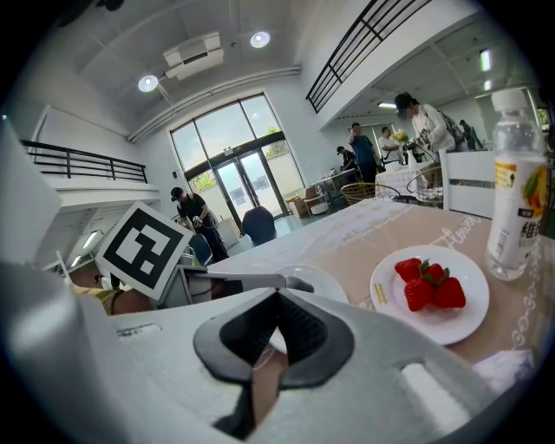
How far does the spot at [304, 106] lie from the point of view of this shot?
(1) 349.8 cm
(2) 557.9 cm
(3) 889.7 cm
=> (1) 349.8 cm
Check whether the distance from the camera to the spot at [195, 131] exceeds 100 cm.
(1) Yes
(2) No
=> (1) Yes
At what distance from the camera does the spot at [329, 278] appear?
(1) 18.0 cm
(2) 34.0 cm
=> (1) 18.0 cm
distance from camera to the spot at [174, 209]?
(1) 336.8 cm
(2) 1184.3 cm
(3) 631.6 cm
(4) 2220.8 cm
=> (1) 336.8 cm
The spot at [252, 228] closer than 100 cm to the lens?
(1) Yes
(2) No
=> (2) No
